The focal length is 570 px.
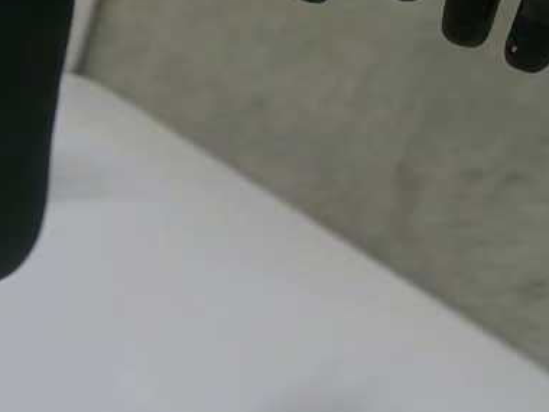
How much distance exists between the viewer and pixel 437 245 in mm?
661

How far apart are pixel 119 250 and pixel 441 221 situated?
0.367 metres

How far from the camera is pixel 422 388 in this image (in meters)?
0.469

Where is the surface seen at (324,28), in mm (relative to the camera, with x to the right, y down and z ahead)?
(63, -225, 717)

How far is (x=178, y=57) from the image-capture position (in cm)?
85.2

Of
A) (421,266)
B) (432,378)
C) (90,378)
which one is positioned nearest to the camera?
(90,378)

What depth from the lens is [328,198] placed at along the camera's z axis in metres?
0.733

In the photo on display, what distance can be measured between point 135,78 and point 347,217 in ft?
1.388

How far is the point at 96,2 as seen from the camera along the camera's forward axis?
92.3 cm

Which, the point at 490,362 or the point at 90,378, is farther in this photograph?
the point at 490,362

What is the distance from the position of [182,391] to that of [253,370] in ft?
0.205

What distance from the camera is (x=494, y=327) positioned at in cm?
63.1

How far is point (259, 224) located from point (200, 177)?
12.1cm

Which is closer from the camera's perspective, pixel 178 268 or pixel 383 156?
pixel 178 268

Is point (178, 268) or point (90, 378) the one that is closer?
point (90, 378)

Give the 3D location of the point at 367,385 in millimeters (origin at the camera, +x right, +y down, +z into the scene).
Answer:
(72, 139, 441)

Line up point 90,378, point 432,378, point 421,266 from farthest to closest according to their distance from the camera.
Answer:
point 421,266 → point 432,378 → point 90,378

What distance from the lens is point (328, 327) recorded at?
502 millimetres

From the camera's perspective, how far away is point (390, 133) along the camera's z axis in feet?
2.232

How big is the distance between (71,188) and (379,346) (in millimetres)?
323

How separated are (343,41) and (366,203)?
203 mm

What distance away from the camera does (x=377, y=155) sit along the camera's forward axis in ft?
2.269

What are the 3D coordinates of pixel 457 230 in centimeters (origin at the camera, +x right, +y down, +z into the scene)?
(21.0, 2.8, 64.7)
